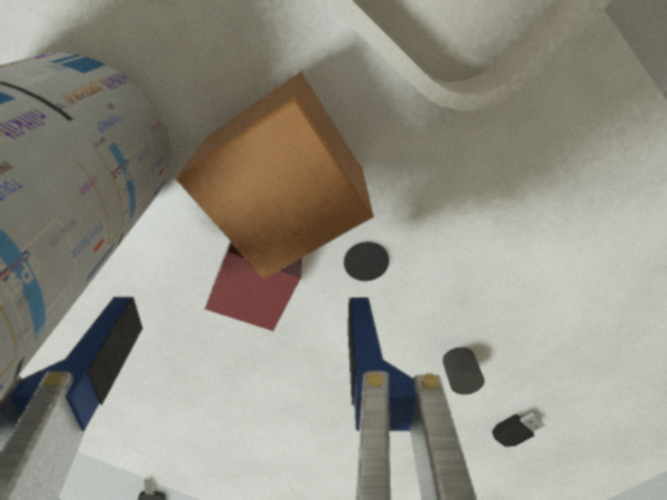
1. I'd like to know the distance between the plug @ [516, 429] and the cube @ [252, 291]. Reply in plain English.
It comes to 19.8 cm.
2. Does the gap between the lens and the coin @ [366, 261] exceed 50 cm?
Nope.
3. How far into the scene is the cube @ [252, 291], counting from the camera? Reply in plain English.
Depth: 17.9 cm.
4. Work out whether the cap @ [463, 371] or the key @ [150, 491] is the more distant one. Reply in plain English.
The key is further.
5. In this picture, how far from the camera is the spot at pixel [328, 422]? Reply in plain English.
Somewhere near 27.4 cm.
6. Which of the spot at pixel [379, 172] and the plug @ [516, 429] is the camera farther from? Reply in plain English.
My answer is the plug @ [516, 429].
